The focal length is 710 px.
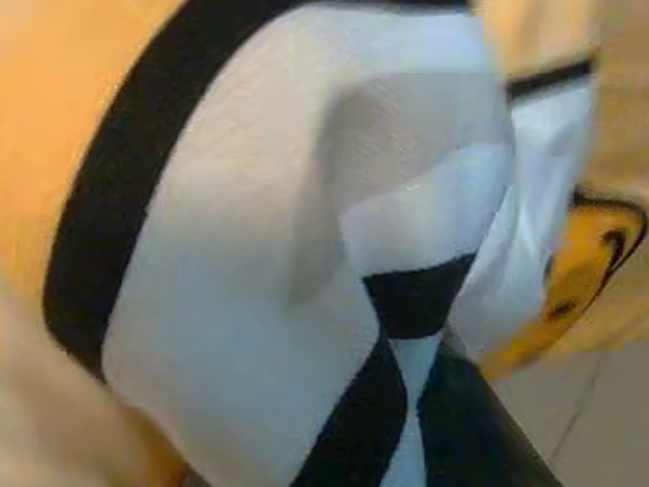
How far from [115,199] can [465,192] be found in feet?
0.10

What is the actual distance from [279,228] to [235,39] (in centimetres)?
1.6

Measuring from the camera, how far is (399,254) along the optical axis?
0.208ft

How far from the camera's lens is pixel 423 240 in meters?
0.06

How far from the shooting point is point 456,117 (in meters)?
0.07

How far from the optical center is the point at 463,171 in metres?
0.07

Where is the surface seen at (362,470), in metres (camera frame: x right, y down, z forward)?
(0.003, 0.019, 0.057)

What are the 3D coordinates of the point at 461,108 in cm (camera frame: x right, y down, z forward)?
(1.3, -1.2, 6.6)

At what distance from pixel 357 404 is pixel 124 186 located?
2.6 cm

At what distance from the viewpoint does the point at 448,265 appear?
0.218 feet

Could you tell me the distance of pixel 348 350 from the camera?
0.192 feet

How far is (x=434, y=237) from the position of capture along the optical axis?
64mm

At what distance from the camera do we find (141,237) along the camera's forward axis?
0.183ft

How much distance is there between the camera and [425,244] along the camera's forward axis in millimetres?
64

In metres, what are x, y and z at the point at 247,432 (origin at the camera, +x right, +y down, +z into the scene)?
(-0.006, 0.015, 0.056)
